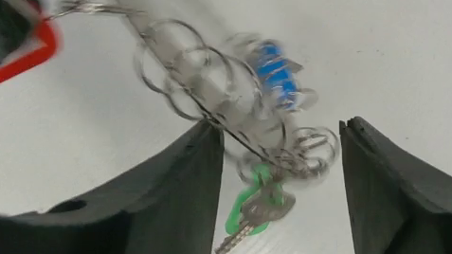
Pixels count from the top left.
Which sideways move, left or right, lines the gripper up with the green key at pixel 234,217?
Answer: Left.
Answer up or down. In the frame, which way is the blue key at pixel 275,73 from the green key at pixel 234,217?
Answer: Up.
